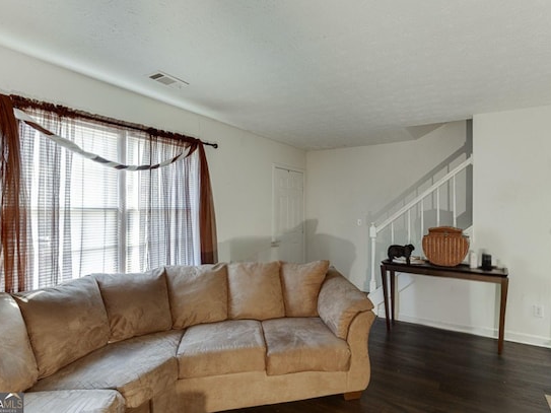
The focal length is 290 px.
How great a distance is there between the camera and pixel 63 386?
155cm

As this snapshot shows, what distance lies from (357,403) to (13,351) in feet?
6.72

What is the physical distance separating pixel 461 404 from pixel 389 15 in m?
2.49

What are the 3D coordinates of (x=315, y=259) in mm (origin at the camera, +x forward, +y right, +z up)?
(5186, 709, -940)

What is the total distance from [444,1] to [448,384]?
254cm

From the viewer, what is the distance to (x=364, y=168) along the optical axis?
4.64 m

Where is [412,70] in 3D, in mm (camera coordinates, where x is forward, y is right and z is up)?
(2111, 1007, 998)

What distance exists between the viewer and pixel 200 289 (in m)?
2.46

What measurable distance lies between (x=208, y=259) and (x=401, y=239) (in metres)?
2.78

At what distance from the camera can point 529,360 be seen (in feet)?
8.21

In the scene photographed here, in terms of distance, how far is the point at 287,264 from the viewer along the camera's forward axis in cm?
273

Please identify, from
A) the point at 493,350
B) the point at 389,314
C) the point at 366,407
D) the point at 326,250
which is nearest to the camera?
the point at 366,407

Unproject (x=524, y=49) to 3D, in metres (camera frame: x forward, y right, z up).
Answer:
(1.77, 1.56, 0.99)

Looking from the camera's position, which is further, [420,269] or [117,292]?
[420,269]

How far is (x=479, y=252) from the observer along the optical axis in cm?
303

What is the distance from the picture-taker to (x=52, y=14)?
63.8 inches

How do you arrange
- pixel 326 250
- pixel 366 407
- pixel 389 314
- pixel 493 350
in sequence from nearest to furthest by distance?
pixel 366 407, pixel 493 350, pixel 389 314, pixel 326 250

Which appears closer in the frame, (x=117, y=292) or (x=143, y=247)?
(x=117, y=292)

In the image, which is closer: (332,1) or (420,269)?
(332,1)

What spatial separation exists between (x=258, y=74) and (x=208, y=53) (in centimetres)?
42

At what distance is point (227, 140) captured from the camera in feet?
12.0

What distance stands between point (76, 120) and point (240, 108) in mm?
1410

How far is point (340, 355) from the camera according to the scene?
1.93m
